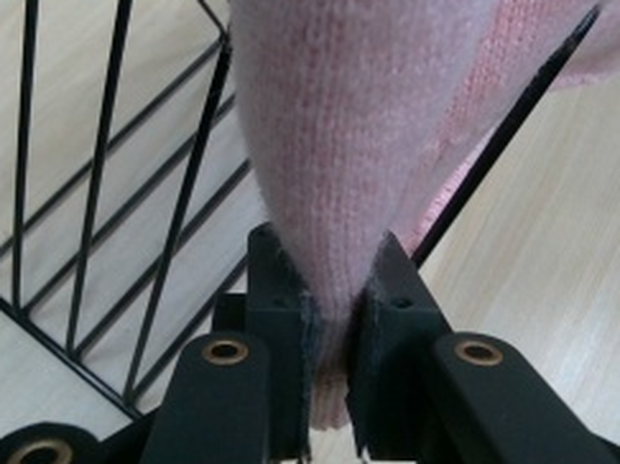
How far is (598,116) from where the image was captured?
327 mm

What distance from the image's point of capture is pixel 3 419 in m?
0.220

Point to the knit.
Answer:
[340,116]

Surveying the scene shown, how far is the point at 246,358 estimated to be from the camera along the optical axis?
7.0 cm

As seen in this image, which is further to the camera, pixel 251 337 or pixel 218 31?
pixel 218 31

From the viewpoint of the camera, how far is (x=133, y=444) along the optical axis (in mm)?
62

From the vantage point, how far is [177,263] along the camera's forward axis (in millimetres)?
259

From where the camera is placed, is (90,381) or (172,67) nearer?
(90,381)

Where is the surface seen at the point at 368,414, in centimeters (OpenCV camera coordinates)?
(0.8, 2.7, 8.2)

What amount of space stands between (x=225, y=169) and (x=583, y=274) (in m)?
0.185

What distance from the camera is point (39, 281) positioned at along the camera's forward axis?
0.247m

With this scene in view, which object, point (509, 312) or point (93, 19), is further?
point (93, 19)

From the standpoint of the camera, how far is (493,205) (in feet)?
0.960

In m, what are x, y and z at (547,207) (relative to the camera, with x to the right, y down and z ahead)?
(0.122, -0.013, 0.296)

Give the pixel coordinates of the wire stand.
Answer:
(98,217)

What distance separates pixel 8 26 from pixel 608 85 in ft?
1.171

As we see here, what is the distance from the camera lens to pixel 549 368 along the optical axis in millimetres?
258

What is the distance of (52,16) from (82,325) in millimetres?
198
